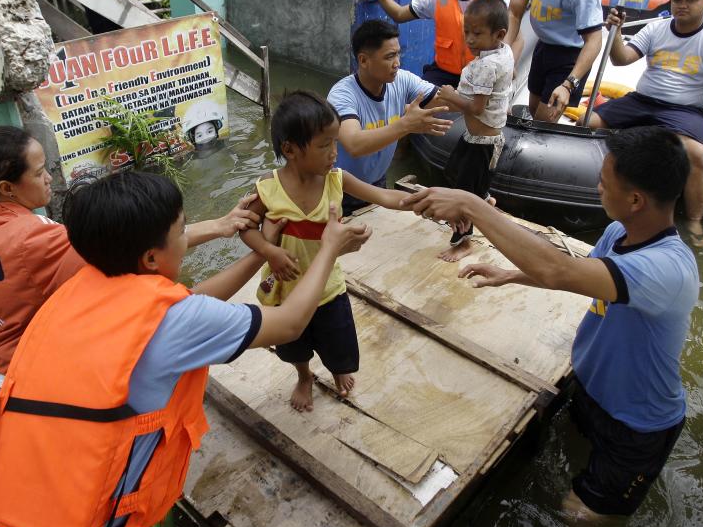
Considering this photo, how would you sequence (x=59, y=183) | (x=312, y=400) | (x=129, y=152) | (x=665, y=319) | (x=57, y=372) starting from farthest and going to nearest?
(x=129, y=152) → (x=59, y=183) → (x=312, y=400) → (x=665, y=319) → (x=57, y=372)

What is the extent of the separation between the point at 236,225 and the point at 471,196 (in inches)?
38.0

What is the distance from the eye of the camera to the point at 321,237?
2.51 metres

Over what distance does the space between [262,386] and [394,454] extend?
0.81 meters

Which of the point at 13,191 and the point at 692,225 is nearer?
the point at 13,191

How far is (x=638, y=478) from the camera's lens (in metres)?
2.57

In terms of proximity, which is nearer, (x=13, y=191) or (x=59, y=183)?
(x=13, y=191)

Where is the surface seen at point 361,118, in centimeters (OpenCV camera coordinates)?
(6, -90, 362)

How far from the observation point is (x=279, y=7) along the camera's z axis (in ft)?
30.8

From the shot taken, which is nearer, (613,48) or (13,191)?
(13,191)

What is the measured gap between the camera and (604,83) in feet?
22.7

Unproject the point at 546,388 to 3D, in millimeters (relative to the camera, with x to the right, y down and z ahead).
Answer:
(1005, 641, 3023)

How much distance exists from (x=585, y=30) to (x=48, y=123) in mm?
4239

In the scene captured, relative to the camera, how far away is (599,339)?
256 centimetres

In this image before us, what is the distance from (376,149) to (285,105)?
1050 mm

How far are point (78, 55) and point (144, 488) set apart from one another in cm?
457

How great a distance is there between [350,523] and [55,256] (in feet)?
5.12

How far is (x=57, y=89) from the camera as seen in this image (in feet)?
16.7

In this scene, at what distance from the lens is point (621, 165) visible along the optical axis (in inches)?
83.8

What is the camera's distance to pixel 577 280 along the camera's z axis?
206cm

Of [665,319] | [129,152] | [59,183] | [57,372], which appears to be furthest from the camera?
[129,152]

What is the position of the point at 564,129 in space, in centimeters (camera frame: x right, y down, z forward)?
(192, -121, 518)

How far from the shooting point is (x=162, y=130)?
6081 mm
